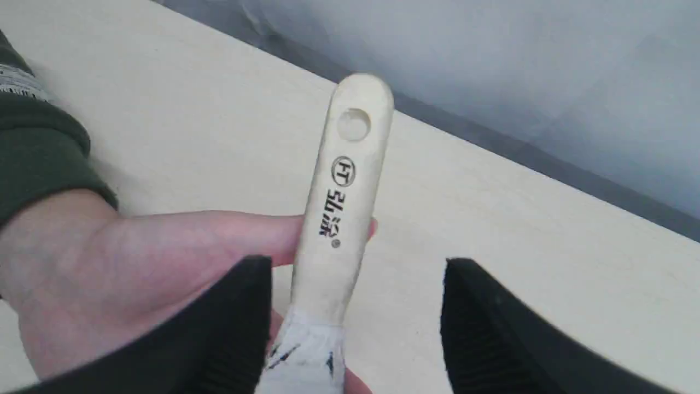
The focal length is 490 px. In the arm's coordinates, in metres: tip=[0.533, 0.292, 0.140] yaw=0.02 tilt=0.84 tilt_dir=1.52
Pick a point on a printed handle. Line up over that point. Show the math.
Printed handle: pixel (356, 155)
Where the gripper would land: (326, 369)
Gap right in the picture: about -0.002 m
Gap up in the picture: about 0.036 m
Picture right, in the arm's axes = (cos(yaw), sin(yaw)) = (cos(0.02), sin(0.02)) = (1.000, 0.020)
Picture up, in the arm's axes = (-sin(yaw), cos(yaw)) = (-0.020, 1.000)
Move = gap right * picture right + gap up * picture up = -0.002 * (1.000, 0.020) + 0.036 * (-0.020, 1.000) = (-0.003, 0.036) m
New position = tip + move = (0.533, 0.292) + (-0.003, 0.036) = (0.530, 0.328) m
Distance to move = sqrt((-0.003)^2 + 0.036^2) = 0.036 m
Lined up before the move (within 0.02 m)? 0.036 >= 0.02, so no
